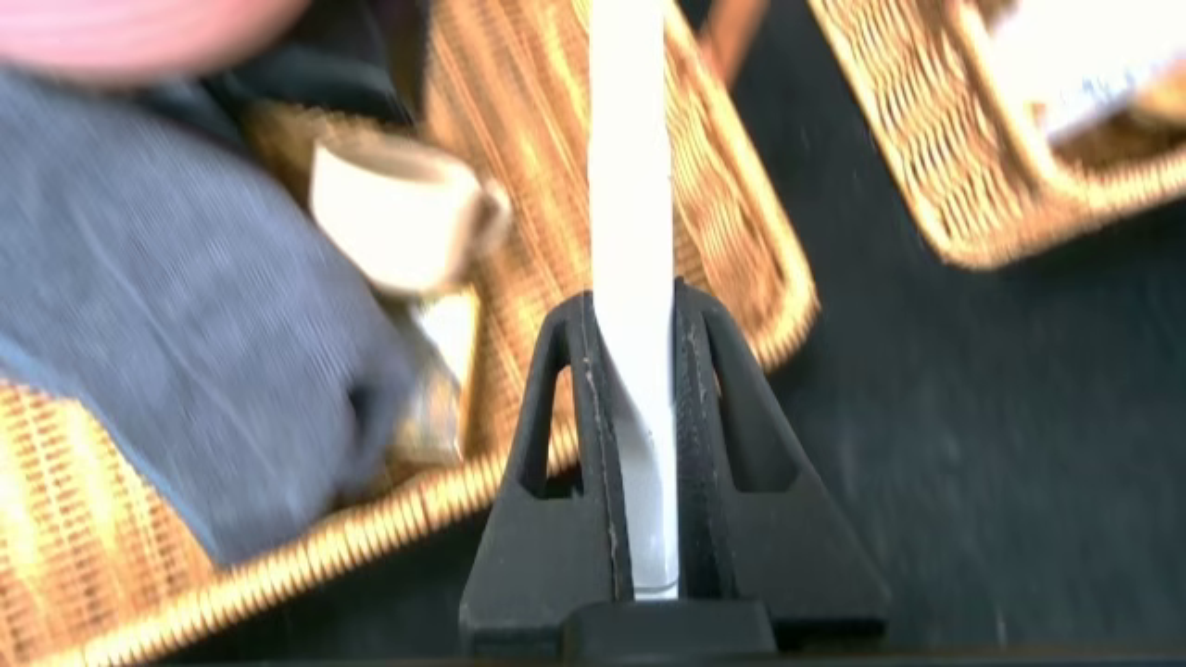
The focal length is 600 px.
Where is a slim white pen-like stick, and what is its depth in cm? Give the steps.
Location: (627, 221)
Edge pixels: (593, 301), (673, 298)
Span in pixels = sqrt((673 - 593)^2 + (301 - 298)^2) = 80 px
Real span: about 1.5 cm
Depth = focal length * real span / span in pixels = 600 * 1.5 / 80 = 11.2 cm
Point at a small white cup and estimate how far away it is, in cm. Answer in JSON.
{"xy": [401, 210], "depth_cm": 20.2}
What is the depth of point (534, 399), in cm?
9.9
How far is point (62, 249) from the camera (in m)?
0.189
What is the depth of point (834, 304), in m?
0.262
